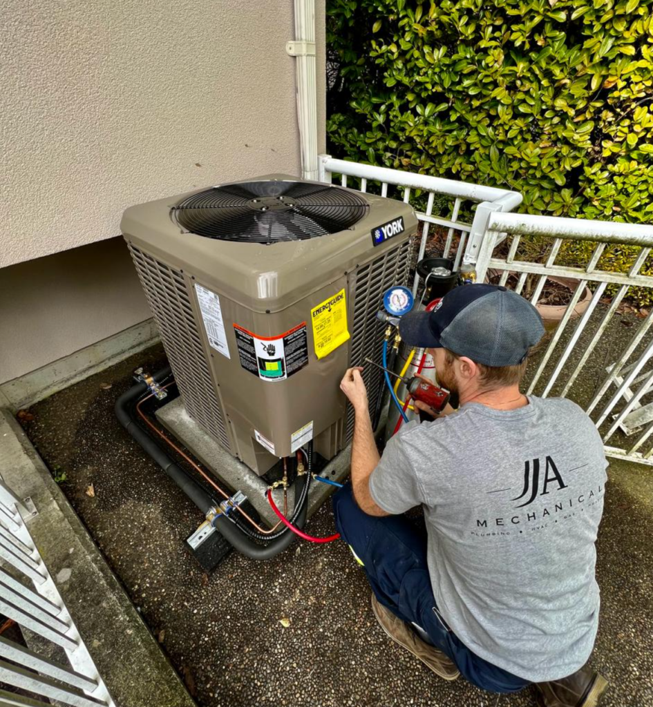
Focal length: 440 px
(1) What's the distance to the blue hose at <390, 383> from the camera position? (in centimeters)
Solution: ~109.6 centimeters
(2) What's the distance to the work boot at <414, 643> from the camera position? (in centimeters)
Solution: ~99.4 centimeters
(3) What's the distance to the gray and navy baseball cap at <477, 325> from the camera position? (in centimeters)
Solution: ~78.3 centimeters
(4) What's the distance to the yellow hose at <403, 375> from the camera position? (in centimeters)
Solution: ~113.9 centimeters
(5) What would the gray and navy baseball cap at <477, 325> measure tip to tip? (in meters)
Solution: ~0.260 meters
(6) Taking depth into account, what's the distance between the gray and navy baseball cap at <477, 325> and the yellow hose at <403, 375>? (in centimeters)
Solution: ~37.8 centimeters
